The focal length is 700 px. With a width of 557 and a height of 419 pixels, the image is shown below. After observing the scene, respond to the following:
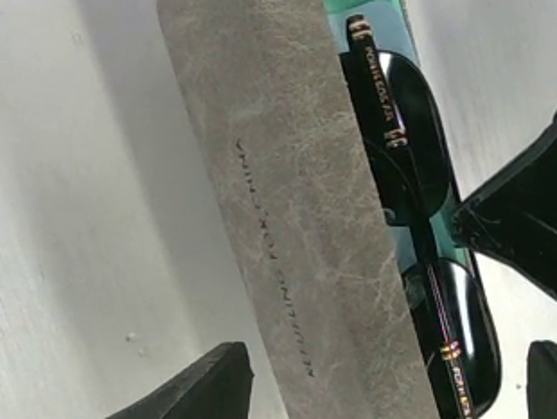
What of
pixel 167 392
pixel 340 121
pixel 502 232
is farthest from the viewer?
pixel 502 232

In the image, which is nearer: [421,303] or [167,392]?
[167,392]

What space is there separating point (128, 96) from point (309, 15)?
0.288 ft

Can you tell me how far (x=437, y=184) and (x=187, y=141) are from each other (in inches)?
3.20

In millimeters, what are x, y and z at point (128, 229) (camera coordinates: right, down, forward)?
(-45, 7, 227)

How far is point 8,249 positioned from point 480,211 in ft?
0.46

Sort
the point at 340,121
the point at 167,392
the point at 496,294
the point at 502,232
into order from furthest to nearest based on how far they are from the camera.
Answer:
the point at 496,294 > the point at 502,232 > the point at 340,121 > the point at 167,392

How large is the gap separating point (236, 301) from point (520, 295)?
0.12 metres

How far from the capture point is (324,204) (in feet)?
0.52

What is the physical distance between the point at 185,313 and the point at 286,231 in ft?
0.24

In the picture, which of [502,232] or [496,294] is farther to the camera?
[496,294]

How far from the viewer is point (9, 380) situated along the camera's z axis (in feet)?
0.71

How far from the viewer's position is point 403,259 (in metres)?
0.22

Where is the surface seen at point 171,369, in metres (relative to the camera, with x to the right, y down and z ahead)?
(-0.034, 0.051, 0.229)

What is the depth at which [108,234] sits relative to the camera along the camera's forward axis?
22.5 cm

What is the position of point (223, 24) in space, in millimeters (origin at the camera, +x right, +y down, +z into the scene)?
(-12, -42, 168)

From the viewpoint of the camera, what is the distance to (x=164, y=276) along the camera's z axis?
22.9 centimetres

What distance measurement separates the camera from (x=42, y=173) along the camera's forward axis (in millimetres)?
220

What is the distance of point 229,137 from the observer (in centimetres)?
18.5

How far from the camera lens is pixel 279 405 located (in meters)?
0.24

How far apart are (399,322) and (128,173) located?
0.344 feet

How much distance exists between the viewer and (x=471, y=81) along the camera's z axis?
26.6 cm

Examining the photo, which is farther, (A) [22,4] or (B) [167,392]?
(A) [22,4]
